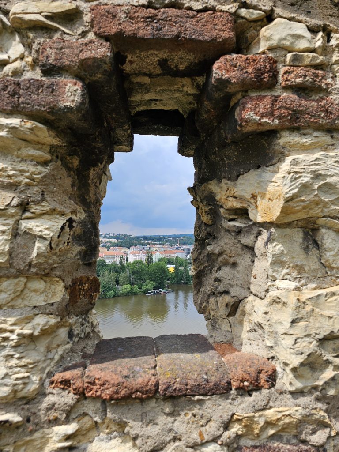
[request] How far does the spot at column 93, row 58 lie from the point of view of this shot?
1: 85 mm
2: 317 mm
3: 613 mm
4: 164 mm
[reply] 3
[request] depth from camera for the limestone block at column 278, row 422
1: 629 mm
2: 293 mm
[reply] 1
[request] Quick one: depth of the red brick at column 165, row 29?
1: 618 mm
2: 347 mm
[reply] 1
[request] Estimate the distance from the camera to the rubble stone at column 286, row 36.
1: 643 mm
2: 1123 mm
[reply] 1
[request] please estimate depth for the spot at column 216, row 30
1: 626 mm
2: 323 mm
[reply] 1
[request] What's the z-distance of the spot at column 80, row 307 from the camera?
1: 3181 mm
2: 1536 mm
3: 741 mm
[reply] 3
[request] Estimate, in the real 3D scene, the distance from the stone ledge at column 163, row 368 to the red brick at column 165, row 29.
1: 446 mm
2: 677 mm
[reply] 2
